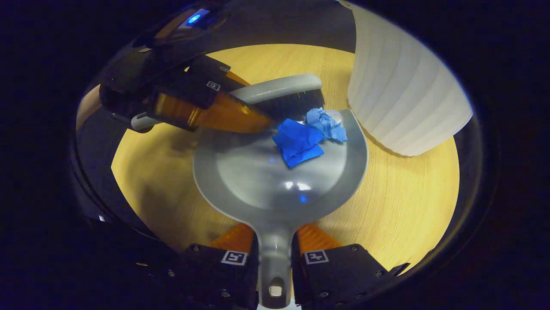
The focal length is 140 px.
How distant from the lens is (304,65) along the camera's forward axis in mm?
230

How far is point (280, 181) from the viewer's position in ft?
0.499

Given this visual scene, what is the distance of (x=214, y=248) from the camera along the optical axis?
75 mm

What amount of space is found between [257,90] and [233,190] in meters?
0.125

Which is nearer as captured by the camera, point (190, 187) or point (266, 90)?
point (266, 90)

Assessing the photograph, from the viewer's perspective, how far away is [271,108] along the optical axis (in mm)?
148

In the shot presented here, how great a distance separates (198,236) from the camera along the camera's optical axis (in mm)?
164

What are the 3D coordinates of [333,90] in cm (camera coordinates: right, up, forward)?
(10.6, 15.3, 19.5)

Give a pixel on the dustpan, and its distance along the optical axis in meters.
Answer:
(258,181), 0.156 meters

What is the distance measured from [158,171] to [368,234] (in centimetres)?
35.8

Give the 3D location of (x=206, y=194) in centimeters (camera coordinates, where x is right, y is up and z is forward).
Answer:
(-6.8, -3.0, 13.3)

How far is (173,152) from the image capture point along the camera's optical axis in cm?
21.0

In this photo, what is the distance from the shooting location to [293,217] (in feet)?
0.424

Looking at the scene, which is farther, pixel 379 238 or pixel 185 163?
pixel 185 163

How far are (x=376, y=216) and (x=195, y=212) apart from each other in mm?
245

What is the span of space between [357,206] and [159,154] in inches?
13.77

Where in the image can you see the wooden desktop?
(407,206)

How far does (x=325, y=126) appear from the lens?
0.140m

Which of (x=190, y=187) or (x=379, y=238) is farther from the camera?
(x=190, y=187)
